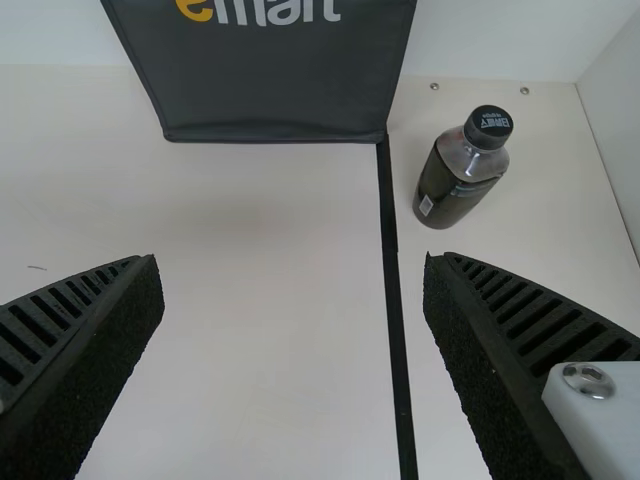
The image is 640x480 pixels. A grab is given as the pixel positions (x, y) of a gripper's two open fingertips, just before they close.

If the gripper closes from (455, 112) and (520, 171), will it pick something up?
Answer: Yes

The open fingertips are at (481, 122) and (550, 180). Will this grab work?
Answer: No

